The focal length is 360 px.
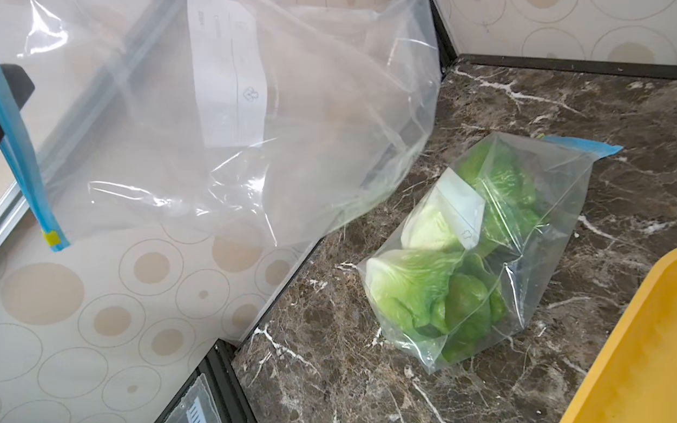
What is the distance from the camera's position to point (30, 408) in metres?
0.570

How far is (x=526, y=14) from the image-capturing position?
61.5cm

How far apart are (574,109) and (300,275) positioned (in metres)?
0.498

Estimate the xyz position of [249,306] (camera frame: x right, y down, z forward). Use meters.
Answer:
(-0.192, 0.192, 0.754)

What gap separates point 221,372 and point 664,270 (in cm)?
65.9

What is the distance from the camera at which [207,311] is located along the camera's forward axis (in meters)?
0.701

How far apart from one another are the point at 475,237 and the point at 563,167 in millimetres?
115

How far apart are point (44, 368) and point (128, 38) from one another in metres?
0.517

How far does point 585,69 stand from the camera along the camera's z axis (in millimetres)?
578

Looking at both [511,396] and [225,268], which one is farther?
[225,268]

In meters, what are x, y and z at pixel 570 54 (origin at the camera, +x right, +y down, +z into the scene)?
(0.360, -0.227, 0.614)

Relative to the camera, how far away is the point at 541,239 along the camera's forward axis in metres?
0.385

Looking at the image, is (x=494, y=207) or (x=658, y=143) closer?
(x=494, y=207)

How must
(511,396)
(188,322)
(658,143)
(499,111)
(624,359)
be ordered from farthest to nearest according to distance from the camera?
(188,322) > (499,111) > (658,143) > (511,396) > (624,359)

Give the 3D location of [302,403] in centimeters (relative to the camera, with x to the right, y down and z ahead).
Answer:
(-5.8, 28.0, 54.3)

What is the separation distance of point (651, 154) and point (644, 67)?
0.150 meters

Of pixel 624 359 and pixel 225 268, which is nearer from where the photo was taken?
pixel 624 359

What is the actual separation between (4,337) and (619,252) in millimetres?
846

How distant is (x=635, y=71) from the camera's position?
53.6cm

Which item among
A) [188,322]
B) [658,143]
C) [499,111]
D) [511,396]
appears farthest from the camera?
[188,322]

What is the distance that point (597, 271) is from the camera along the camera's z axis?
0.421 meters

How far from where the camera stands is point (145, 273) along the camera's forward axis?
23.98 inches

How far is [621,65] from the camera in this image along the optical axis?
556mm
